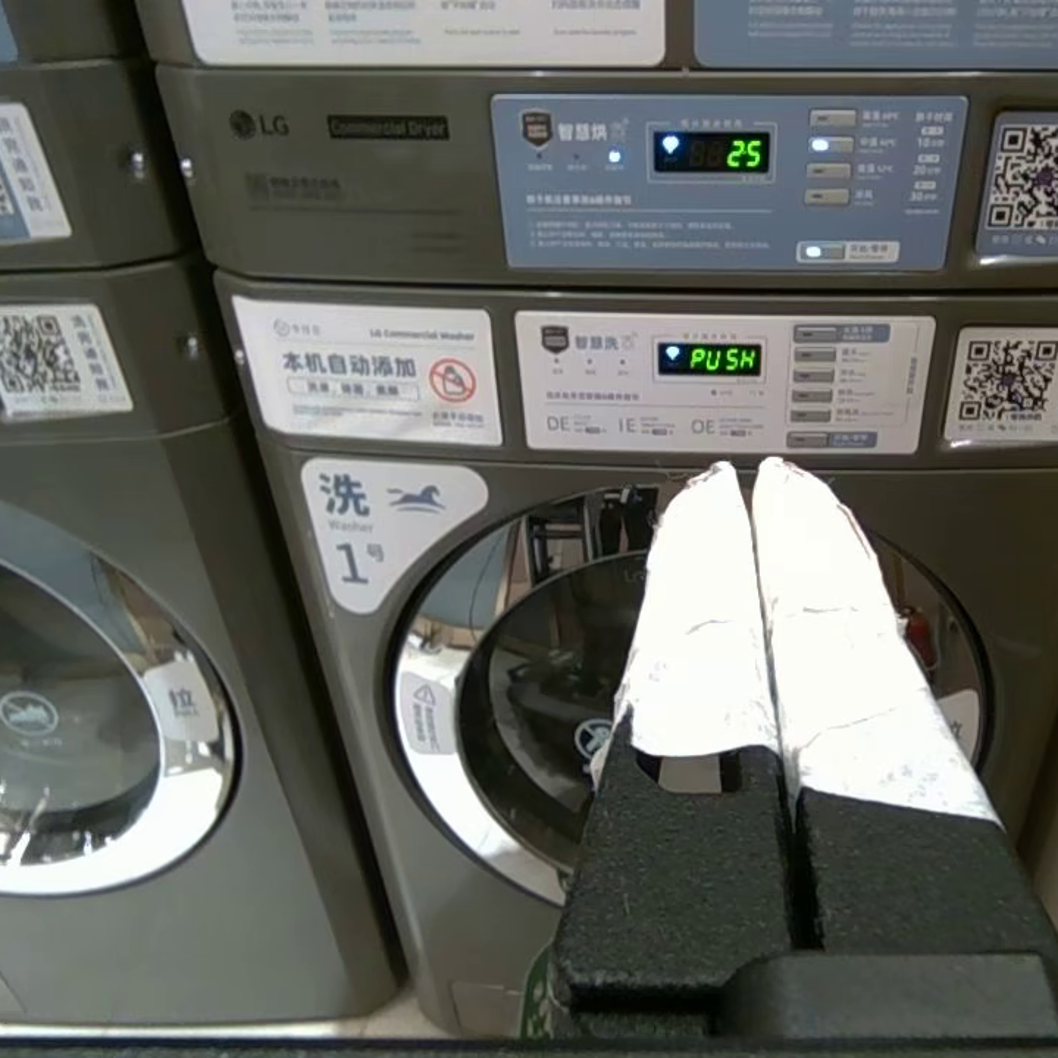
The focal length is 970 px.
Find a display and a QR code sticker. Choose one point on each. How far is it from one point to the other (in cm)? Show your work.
Display: at (688, 152), depth ≈ 58.2 cm
QR code sticker: at (1048, 159), depth ≈ 58.5 cm
Offset across the image ≈ 21.8 cm
Depth offset = 58.5 - 58.2 = 0.3 cm
Straight-line distance = √(offset across the image² + depth offset²) = √(21.8² + 0.3²) = 21.8 cm
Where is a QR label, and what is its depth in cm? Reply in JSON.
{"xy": [41, 343], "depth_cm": 70.7}
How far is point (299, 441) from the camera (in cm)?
72.8
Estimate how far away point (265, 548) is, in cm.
85.1
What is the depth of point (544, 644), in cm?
82.3
